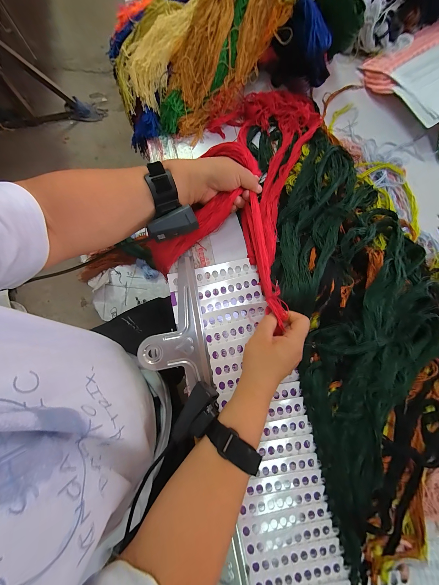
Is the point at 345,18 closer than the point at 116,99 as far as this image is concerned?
Yes

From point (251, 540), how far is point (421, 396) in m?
0.32

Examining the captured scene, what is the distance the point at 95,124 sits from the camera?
3.869 ft

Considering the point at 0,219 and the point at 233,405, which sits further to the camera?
the point at 233,405

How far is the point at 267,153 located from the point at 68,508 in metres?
0.55

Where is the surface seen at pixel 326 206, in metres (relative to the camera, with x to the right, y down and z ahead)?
(0.182, -0.146, 0.358)

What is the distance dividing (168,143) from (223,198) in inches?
7.98

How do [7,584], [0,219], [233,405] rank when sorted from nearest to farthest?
[7,584] < [0,219] < [233,405]

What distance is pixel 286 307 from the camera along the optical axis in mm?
301

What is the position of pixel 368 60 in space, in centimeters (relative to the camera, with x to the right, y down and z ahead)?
(31.5, -49.2, 44.6)

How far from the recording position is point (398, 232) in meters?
0.35

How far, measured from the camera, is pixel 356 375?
1.002 feet

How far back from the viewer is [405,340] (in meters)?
0.32

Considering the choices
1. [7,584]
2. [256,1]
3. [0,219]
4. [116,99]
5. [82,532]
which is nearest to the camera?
[7,584]

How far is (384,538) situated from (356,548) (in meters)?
0.04

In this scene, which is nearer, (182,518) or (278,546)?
(182,518)

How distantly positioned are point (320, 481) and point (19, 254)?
18.70 inches

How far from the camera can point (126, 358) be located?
34.5 cm

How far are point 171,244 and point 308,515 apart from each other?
0.45 metres

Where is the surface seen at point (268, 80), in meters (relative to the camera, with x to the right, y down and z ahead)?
(0.104, -0.449, 0.446)

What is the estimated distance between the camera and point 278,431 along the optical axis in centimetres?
31.8

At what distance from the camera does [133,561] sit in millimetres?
201

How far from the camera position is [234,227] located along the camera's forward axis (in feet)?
1.25
